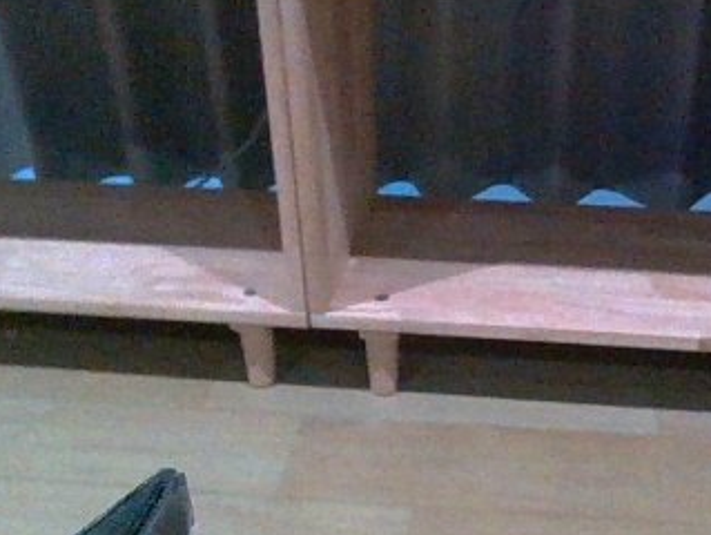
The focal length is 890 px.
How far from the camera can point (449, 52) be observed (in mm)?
1085

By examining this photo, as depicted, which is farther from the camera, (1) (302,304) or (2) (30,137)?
(2) (30,137)

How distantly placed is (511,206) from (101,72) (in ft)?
1.78

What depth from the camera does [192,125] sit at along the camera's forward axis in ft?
3.88

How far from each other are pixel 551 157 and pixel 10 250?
66.3cm

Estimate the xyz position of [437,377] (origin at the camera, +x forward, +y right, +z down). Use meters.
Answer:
(0.988, 0.093, 0.124)

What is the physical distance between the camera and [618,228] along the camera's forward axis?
3.442 feet

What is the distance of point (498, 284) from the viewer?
0.98m

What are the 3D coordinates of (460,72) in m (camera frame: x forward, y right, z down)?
(1.095, 0.130, -0.240)

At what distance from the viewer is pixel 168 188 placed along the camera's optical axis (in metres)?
1.20

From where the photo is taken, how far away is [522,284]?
38.37 inches

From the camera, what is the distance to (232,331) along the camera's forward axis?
108.0 centimetres

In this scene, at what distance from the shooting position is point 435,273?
39.57 inches

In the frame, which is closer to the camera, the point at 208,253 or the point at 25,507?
the point at 25,507

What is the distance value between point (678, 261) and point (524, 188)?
243 millimetres

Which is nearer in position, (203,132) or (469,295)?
(469,295)

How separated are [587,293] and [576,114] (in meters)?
0.26

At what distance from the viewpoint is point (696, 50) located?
1014 millimetres

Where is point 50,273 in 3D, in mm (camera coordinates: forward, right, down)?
(1046, -338, 7)

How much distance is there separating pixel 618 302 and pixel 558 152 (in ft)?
0.85

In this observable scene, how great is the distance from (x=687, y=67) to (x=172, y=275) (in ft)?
2.12
